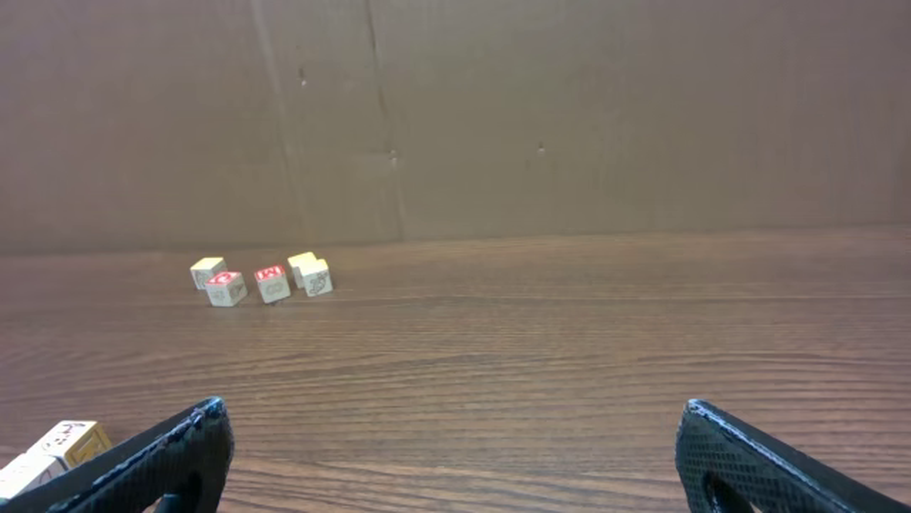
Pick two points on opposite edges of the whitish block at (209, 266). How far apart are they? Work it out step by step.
Actual span ≈ 3.9 cm
Endpoints: (194, 280), (220, 258)
Span in pixels = √((220 − 194)² + (280 − 258)²) = 34 px
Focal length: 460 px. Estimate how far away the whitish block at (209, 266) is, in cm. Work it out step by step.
Distance from the camera = focal length × actual span / span in pixels = 460 × 3.9 / 34 = 52.8 cm
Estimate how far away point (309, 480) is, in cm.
30.7
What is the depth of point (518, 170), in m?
0.585
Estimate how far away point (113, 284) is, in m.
0.626
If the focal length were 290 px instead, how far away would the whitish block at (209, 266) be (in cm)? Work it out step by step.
Distance from the camera = focal length × actual span / span in pixels = 290 × 3.9 / 34 = 33.3 cm
